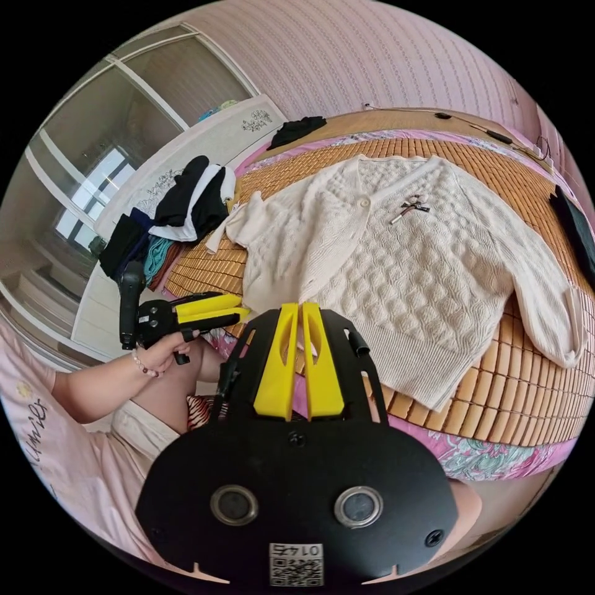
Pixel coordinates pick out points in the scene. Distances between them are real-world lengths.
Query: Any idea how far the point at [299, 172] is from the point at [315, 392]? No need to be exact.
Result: It comes to 76 centimeters.
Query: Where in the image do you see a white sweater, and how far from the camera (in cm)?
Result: [396, 261], 25 centimeters
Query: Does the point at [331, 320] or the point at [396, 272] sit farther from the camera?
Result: It's the point at [396, 272].
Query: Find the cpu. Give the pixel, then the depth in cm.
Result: I don't see the cpu anywhere in the frame.
